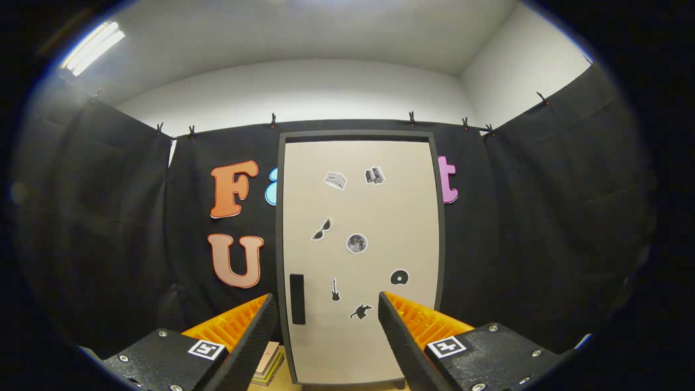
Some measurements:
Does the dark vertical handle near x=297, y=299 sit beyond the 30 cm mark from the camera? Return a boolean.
True

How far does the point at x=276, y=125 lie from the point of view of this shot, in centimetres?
Somewhere near 107.3 cm.

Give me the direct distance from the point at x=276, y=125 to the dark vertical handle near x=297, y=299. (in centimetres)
Roughly 100.4 cm in a straight line.

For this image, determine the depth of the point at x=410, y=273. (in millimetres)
Roughly 426 mm.

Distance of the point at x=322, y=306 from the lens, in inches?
Estimated at 15.9 in.

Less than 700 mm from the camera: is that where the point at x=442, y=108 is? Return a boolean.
False

